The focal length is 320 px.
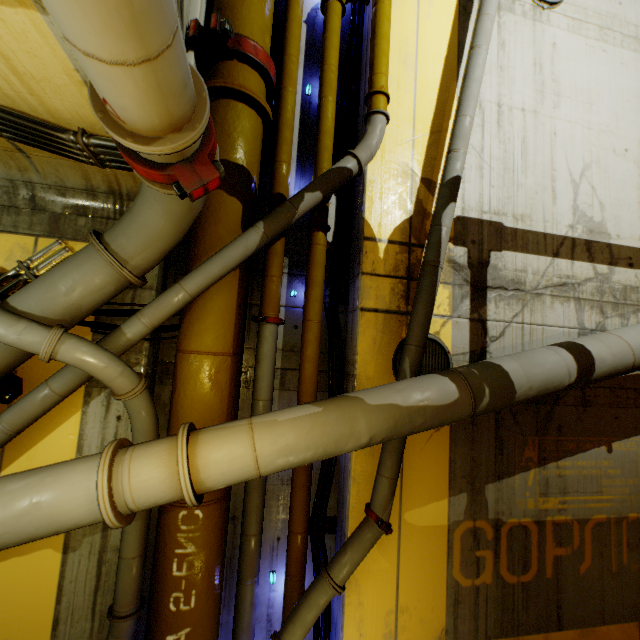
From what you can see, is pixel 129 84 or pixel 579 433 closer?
pixel 129 84

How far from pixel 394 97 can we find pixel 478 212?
78.6 inches

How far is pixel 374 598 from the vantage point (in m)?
3.80

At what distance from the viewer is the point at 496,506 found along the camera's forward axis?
4227 mm

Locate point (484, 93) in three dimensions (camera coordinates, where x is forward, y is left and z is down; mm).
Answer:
(4793, -2464, -3393)

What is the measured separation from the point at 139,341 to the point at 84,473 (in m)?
1.31

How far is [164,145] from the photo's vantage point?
1.86 m

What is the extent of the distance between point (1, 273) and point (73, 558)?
302 cm

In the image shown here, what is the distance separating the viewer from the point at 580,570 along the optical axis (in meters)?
4.39

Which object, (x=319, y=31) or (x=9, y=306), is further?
(x=319, y=31)

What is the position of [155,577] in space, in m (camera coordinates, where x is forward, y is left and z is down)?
(3.25, 1.67, 2.62)

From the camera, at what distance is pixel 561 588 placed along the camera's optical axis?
431 cm

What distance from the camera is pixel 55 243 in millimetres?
3387

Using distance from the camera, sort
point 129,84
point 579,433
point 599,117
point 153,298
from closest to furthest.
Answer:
point 129,84 → point 153,298 → point 579,433 → point 599,117

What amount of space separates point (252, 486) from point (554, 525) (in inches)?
163

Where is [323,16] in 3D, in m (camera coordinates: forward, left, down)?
(4.87, -0.05, -4.62)

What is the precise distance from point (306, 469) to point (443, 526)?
1.93 m

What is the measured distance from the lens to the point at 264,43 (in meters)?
4.05

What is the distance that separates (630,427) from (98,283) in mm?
7165

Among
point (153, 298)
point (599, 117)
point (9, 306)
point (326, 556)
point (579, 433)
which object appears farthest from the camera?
point (599, 117)

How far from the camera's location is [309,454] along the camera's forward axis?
2629 mm

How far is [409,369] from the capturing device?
12.1 feet
